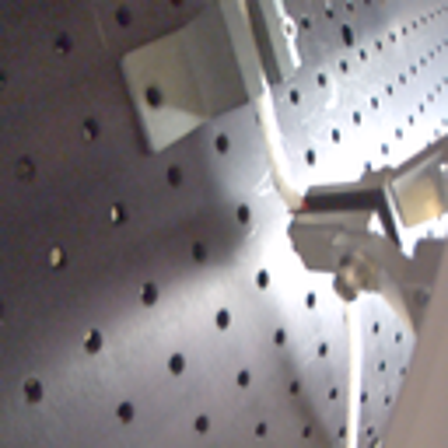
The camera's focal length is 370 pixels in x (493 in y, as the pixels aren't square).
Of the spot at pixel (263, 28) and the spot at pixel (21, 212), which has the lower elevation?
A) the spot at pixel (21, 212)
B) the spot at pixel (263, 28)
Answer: A) the spot at pixel (21, 212)
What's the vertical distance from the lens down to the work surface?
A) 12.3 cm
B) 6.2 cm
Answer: A) 12.3 cm
